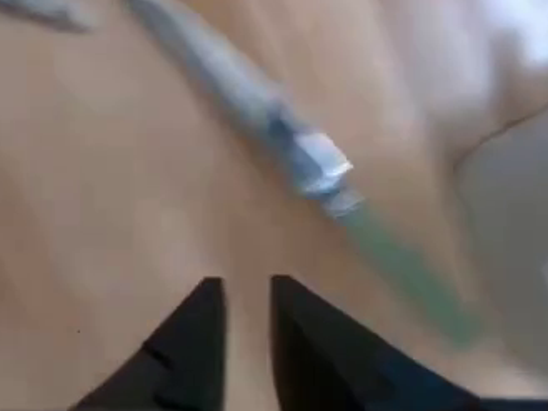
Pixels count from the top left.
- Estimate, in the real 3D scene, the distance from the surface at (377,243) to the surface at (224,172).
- Roughly 8.2 cm
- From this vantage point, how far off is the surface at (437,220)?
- Roughly 27.2 cm
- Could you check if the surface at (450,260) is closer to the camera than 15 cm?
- No
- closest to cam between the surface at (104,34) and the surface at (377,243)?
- The surface at (104,34)
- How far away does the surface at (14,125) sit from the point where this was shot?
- Roughly 18.3 cm
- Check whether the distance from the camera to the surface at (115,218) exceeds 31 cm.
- No
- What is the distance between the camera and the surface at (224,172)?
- Roughly 22.1 cm
